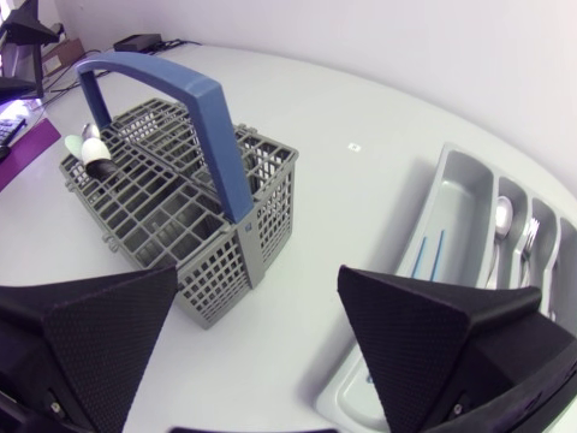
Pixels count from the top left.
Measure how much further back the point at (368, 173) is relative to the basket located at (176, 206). 0.181 m
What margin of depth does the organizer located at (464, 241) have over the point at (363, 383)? 0.087 m
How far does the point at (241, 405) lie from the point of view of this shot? 0.198 m
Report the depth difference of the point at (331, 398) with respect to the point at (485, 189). -0.128 m
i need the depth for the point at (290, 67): 0.596 m
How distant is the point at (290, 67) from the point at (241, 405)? 0.663 m
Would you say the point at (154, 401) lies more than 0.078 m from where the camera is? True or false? true
